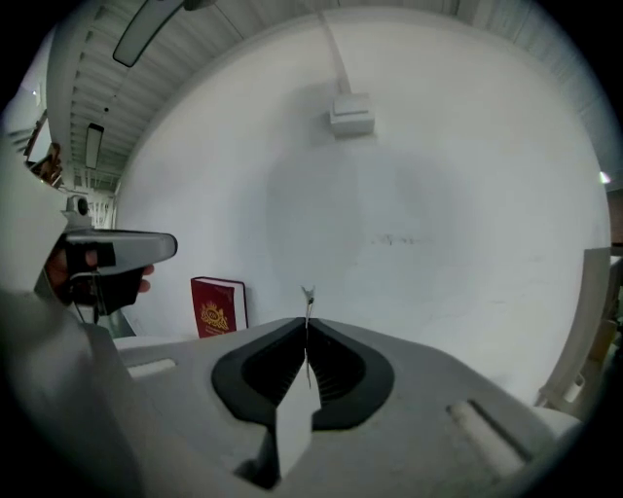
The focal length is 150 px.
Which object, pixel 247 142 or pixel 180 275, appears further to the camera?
pixel 180 275

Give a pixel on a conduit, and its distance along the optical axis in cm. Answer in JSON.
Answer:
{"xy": [351, 113], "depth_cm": 21.4}

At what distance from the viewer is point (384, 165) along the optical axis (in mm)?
242

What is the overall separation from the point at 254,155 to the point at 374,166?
284 millimetres

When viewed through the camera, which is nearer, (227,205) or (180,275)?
(227,205)

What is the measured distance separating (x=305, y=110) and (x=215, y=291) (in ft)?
1.56

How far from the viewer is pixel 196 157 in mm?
406

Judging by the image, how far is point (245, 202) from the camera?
0.33 m

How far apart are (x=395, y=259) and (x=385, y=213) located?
0.277ft

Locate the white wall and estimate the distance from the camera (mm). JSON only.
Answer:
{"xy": [274, 282], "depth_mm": 314}

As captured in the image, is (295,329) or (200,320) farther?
(200,320)

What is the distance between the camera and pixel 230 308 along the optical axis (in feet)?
0.92

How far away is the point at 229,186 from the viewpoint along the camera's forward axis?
34.9cm

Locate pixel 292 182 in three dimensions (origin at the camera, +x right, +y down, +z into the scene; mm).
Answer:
(-36, -136, 296)

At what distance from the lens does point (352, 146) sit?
257 millimetres

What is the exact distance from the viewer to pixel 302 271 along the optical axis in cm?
29.5

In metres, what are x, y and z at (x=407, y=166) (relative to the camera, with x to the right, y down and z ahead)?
(0.185, -0.151, 0.229)

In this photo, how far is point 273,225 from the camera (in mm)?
312

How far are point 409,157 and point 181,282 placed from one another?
75.8 cm
